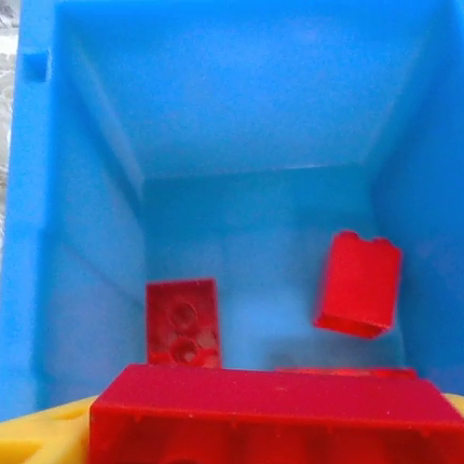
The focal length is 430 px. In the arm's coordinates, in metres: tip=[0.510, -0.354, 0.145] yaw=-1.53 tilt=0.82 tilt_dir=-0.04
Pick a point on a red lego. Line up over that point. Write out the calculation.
Red lego: pixel (283, 442)
Where the gripper would land: (276, 418)
Gap right in the picture ≈ -0.002 m
Gap up in the picture ≈ -0.004 m
Picture right, in the arm's axes = (cos(yaw), sin(yaw)) = (cos(-1.53), sin(-1.53)) = (0.041, -0.999)
Picture up, in the arm's axes = (-sin(yaw), cos(yaw)) = (0.999, 0.041)
Move = gap right × picture right + gap up × picture up = -0.002 × (0.041, -0.999) + (-0.004) × (0.999, 0.041) = (-0.004, 0.002) m
Target = tip + move = (0.510, -0.354) + (-0.004, 0.002) = (0.506, -0.352) m
Length of the move = √((-0.004)² + 0.002²) = 0.004 m
Already lined up (within 0.02 m)? 0.004 < 0.02, so yes
